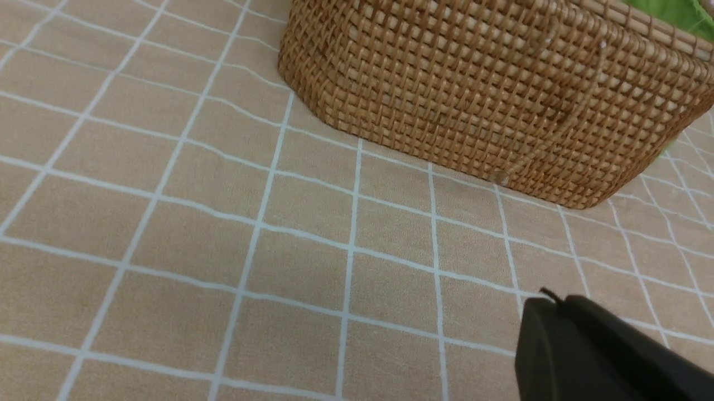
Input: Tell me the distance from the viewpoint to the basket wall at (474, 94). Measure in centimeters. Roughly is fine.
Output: Approximately 28 centimeters.
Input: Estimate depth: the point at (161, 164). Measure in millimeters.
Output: Approximately 243 millimeters.
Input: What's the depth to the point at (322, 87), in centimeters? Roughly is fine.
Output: Approximately 29 centimeters.
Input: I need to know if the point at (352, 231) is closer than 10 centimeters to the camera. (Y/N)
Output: N.
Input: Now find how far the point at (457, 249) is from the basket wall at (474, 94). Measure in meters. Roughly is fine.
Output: Approximately 0.09 meters.
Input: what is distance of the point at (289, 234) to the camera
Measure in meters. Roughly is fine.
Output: Approximately 0.24 meters.
